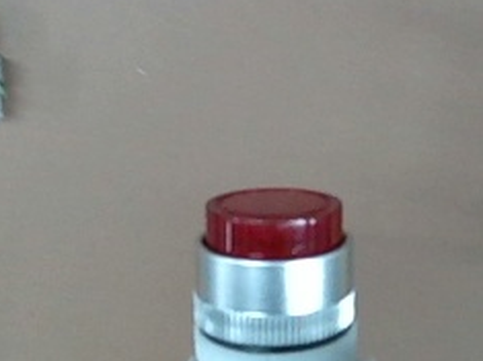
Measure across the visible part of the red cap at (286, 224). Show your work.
Real size: about 2.3 cm
Opposite edges: (206, 224), (342, 224)
Size in the image = 342 - 206 = 136 px
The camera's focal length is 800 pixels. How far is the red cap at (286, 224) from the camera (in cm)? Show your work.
Distance from the camera = focal length * real size / size in the image = 800 * 2.3 / 136 = 13.5 cm
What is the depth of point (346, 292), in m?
0.136
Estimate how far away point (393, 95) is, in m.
0.461
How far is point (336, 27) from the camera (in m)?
0.449
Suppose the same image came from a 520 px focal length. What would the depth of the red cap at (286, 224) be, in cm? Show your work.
Distance from the camera = focal length * real size / size in the image = 520 * 2.3 / 136 = 8.8 cm
